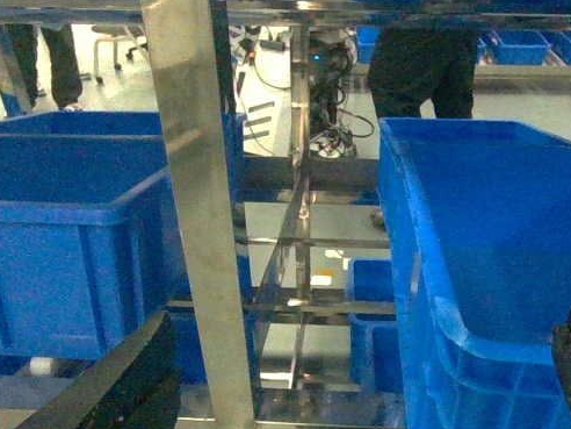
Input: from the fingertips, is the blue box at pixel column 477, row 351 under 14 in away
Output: Yes.
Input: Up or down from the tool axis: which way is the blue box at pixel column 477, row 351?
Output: Down.
